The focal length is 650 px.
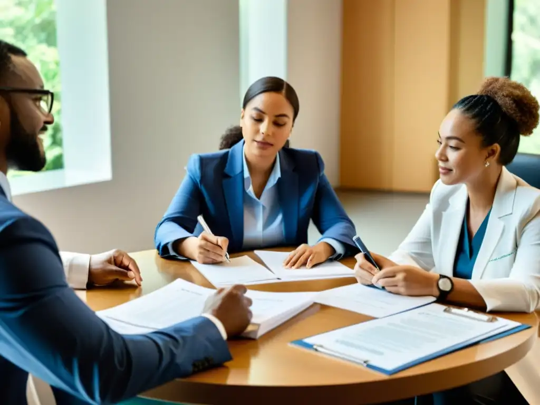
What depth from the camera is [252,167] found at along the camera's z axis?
244cm

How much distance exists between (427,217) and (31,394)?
1346 millimetres

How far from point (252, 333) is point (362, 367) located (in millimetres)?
266

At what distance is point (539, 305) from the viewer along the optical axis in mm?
1694

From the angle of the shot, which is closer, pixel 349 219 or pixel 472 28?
pixel 349 219

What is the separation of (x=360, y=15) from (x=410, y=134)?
1276mm

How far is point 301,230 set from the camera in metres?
2.45

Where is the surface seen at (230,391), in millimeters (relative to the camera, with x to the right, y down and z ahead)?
(-71, 339, 1165)

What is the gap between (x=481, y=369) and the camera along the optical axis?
1283 millimetres

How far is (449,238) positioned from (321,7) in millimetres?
4541

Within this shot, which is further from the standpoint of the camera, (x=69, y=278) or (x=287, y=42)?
(x=287, y=42)

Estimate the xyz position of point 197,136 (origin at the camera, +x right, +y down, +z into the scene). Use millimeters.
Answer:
(-502, -455, 4500)

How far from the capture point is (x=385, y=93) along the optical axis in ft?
21.3

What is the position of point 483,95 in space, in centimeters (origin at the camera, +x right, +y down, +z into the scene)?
(66, -33, 202)

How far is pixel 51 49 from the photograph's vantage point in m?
3.63

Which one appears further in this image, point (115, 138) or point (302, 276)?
point (115, 138)

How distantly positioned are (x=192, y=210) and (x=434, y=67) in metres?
4.49

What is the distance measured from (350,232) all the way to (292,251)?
8.9 inches

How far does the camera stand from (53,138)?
3.72m

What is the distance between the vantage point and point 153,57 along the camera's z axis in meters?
4.05

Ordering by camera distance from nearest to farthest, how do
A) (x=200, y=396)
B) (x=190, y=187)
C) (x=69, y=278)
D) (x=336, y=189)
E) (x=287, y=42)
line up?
(x=200, y=396) < (x=69, y=278) < (x=190, y=187) < (x=287, y=42) < (x=336, y=189)

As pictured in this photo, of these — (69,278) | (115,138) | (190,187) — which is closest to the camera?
(69,278)

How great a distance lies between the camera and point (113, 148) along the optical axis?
12.6 feet
